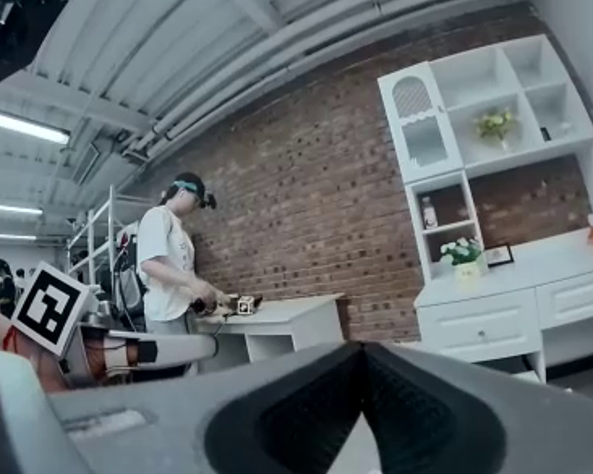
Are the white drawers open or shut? Shut
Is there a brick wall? Yes, there is.
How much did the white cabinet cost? Can't tell from the photo.
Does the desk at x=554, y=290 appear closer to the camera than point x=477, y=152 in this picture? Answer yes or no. Yes.
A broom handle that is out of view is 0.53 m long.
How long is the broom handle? The broom handle is 0.53 m long.
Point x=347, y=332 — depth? About 157.1 cm.
